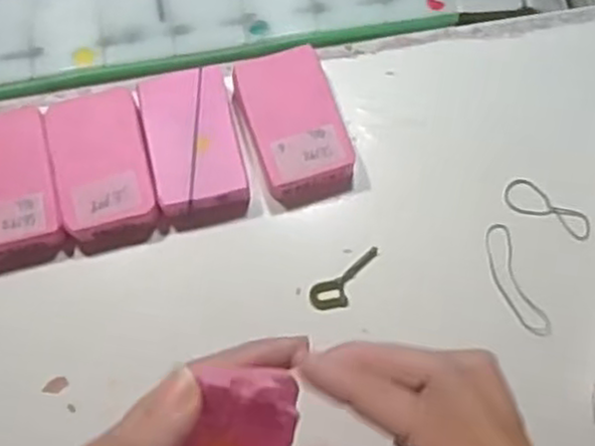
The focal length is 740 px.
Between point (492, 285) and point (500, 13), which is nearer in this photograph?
point (492, 285)

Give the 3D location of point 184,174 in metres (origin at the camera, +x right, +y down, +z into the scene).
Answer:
(-0.055, -0.024, 0.359)

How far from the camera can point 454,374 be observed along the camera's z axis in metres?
0.26

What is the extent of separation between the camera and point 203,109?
36.8 centimetres

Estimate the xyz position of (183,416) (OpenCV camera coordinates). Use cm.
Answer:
(-3.5, 6.0, 22.9)

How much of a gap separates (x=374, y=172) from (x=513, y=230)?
0.244 ft

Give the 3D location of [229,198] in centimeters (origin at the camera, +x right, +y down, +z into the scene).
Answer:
(-3.3, -1.2, 36.3)

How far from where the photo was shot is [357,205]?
376 mm

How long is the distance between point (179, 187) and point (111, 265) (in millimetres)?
52

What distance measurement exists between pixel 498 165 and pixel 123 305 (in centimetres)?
20.1

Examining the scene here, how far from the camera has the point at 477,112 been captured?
1.280ft

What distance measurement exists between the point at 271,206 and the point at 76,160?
0.10 metres

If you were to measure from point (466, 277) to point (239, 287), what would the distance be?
0.11 m

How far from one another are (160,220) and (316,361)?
0.14m

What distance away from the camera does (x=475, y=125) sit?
38.8 centimetres

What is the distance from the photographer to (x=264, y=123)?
368 mm

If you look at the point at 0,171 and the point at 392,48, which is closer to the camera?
the point at 0,171

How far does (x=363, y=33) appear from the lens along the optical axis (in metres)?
0.40

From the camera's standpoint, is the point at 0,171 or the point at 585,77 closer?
the point at 0,171

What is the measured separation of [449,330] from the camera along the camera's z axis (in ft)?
1.17

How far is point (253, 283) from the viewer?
361 mm
